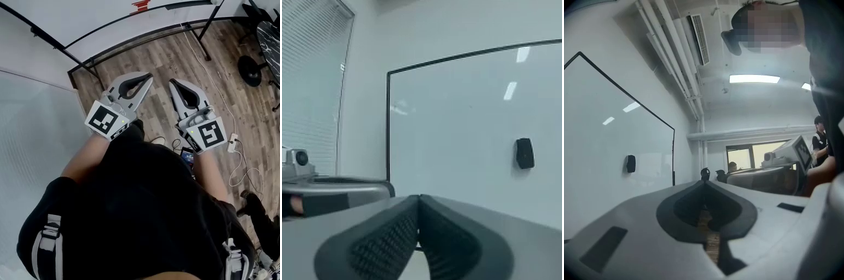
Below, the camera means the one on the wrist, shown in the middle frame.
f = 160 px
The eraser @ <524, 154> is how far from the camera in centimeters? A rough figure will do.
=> 59 centimeters.
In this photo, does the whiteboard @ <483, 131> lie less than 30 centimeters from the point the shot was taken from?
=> Nope.
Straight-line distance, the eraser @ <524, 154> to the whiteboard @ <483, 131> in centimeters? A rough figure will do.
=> 19 centimeters.
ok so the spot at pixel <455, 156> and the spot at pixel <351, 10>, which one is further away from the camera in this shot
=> The spot at pixel <351, 10>.
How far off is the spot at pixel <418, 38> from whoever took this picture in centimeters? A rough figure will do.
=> 119 centimeters.
